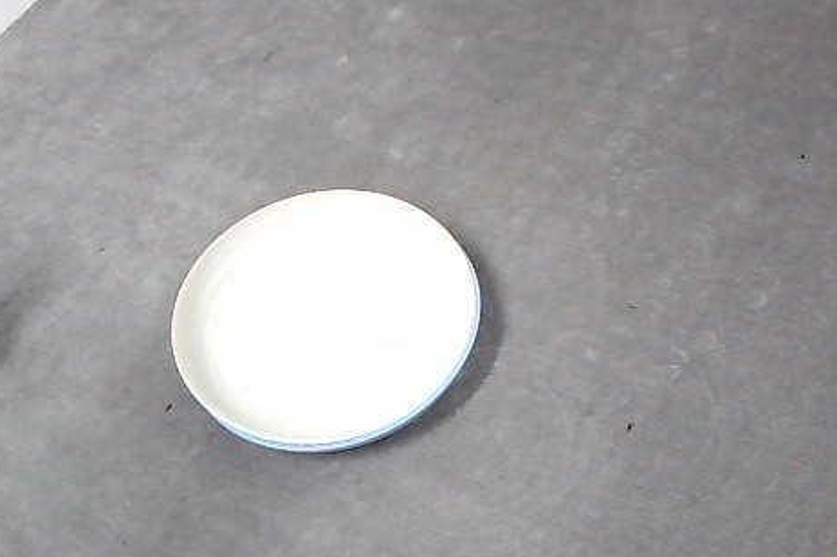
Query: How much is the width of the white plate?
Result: 197 millimetres
